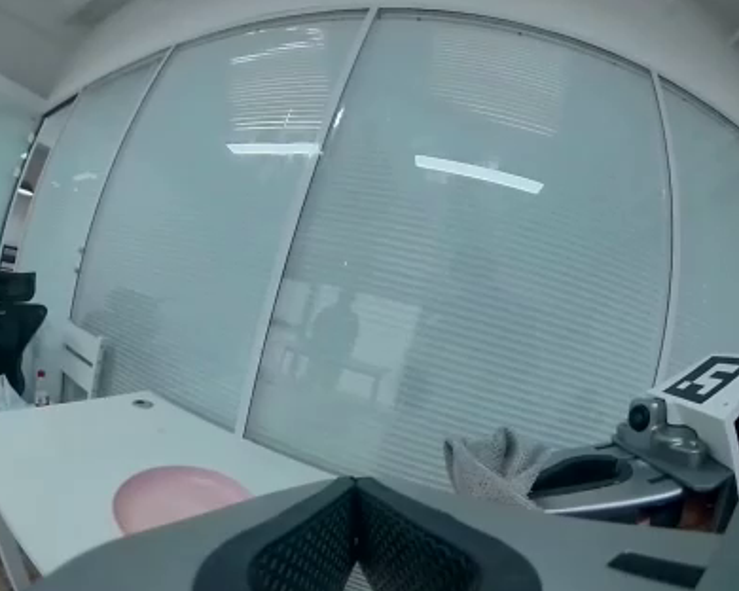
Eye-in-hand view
Could you tell me how far apart the point at (326,347) and the point at (241,468) really are? A rough figure will do.
39 cm
Say how far the point at (268,84) is from the point at (163,485). A rough figure will do.
136 cm
Please report the distance between the lens and the point at (575,233). A rough figure will do.
74 cm
In terms of distance to the camera, which is greater: the point at (163,485) or the point at (540,332)?
the point at (540,332)
I want to know how far the point at (381,277) is from the camera. A rough figure will do.
78 cm
